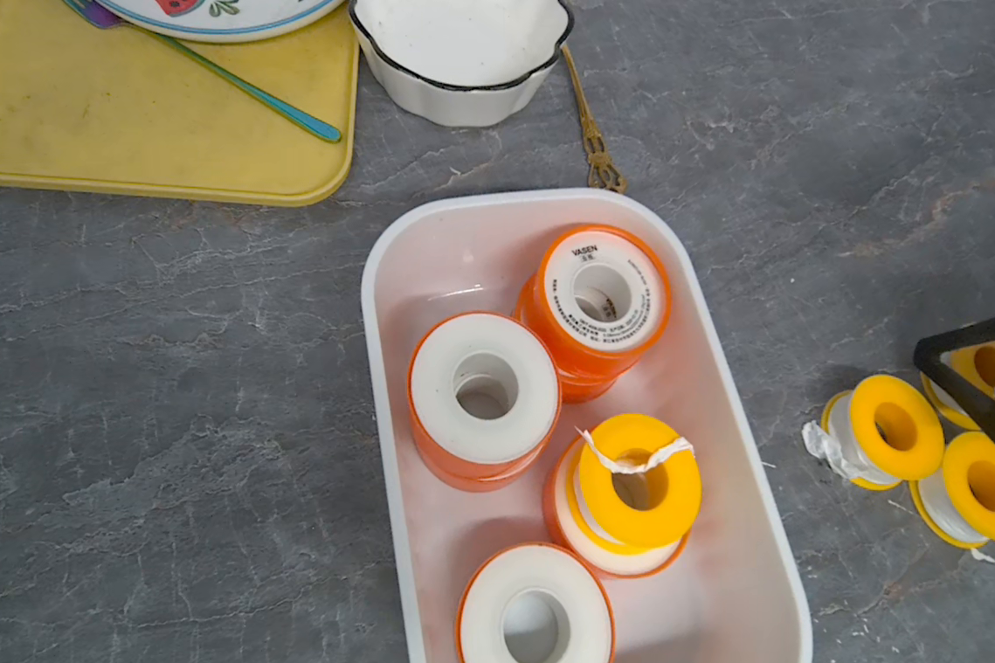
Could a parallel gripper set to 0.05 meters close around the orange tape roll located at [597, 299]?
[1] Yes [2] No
2
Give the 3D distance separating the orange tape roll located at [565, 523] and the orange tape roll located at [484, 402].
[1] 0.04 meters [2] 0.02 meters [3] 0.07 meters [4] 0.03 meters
3
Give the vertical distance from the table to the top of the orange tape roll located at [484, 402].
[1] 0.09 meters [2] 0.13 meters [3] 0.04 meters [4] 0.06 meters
4
